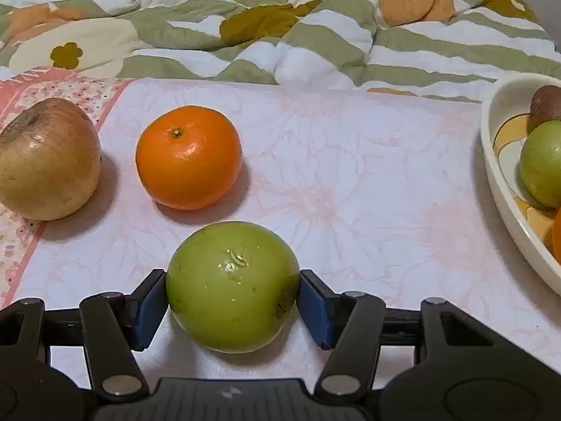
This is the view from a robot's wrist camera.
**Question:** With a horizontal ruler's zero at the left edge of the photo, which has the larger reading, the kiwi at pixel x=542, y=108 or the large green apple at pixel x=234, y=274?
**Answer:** The kiwi

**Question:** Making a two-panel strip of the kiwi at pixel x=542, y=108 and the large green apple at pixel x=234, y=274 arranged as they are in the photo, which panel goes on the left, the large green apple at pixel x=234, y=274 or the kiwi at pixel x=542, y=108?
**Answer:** The large green apple

